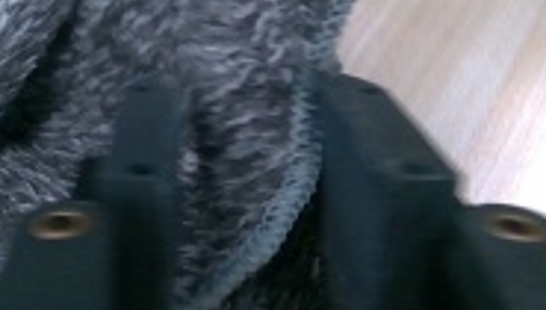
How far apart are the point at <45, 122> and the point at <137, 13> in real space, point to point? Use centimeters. about 3 cm
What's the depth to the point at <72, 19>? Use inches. about 6 in
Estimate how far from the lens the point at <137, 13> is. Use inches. about 5 in
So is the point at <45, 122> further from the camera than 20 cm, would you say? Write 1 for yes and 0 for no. 0
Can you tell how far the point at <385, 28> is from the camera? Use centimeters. about 16 cm
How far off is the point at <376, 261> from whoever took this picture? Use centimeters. about 8 cm
